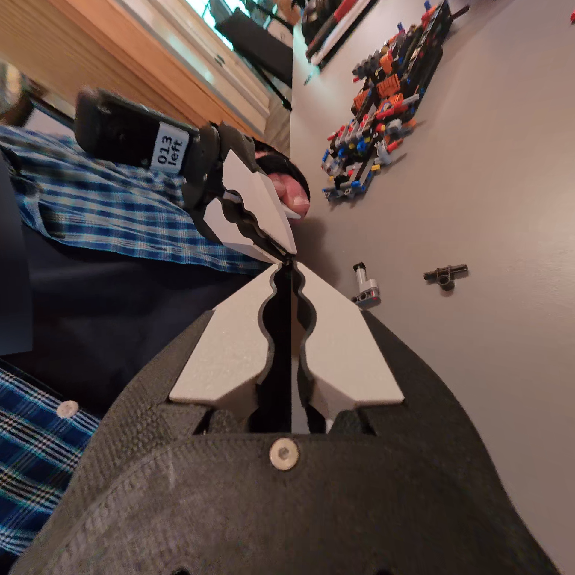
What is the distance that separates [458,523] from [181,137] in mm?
275

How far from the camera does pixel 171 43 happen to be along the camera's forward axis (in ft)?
11.50

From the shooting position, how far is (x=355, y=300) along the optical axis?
19.9 cm

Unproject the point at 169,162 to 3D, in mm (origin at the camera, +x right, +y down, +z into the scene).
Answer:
(-108, -114, 221)

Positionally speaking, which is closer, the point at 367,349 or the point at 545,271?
the point at 367,349

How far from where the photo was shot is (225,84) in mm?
4070

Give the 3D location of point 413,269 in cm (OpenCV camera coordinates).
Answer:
(9.2, -1.3, 17.7)

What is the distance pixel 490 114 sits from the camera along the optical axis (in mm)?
181

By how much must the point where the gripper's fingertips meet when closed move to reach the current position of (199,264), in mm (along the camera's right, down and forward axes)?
(-97, -10, 110)

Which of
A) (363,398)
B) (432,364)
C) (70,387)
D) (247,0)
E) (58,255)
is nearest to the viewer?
(363,398)

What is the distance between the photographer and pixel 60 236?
203 millimetres

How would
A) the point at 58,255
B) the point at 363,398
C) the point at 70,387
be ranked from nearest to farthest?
the point at 363,398, the point at 70,387, the point at 58,255

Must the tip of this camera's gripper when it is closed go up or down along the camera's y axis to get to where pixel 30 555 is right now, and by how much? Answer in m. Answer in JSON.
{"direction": "down", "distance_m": 0.059}

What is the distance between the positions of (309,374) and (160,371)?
4.3 cm

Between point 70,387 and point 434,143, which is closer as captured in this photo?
point 70,387

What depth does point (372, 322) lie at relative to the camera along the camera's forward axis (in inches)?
3.50

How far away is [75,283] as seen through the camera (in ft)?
0.66

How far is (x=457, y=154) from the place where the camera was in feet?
0.62

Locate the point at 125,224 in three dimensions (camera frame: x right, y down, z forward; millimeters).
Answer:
(-166, -65, 248)

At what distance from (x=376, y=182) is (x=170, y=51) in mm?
4826

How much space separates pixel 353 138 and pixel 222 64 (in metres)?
5.44

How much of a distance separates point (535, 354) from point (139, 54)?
75.4cm

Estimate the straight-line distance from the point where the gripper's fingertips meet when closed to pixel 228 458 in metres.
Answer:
0.12

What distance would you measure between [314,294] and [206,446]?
2.64 inches

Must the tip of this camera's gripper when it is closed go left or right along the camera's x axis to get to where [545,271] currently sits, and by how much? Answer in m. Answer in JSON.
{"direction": "right", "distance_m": 0.129}

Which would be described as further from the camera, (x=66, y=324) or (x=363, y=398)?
(x=66, y=324)

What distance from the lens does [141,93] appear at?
1.673 ft
